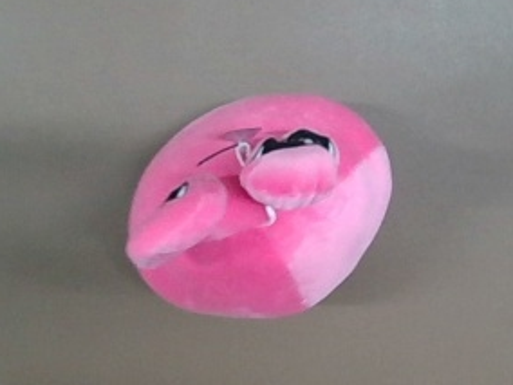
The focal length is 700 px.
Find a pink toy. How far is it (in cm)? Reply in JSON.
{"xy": [259, 208], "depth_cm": 40.0}
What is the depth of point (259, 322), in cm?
57.8
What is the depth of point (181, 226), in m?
0.36
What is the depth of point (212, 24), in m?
0.54
